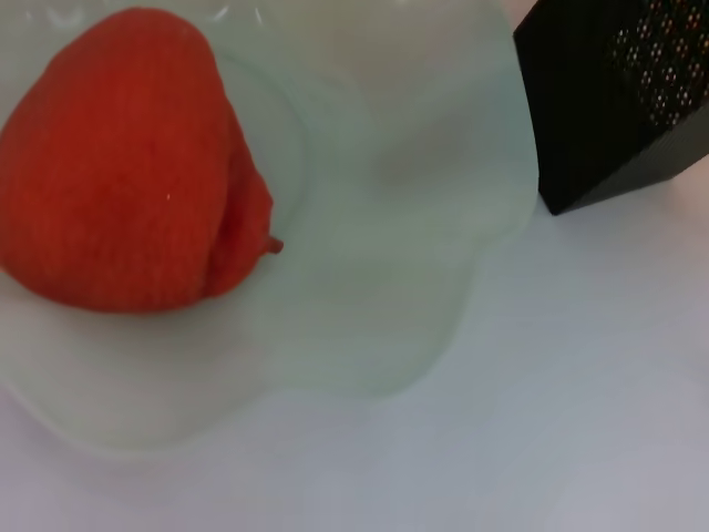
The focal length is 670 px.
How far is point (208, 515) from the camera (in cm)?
20.2
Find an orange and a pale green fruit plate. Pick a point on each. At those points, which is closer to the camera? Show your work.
Orange: at (122, 166), depth ≈ 16.2 cm
Pale green fruit plate: at (432, 211), depth ≈ 22.4 cm
Compare the depths: 16.2 < 22.4
Closer to the camera: orange
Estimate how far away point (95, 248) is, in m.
0.166
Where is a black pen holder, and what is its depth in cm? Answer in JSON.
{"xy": [609, 100], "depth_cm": 23.9}
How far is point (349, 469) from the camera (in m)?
0.219
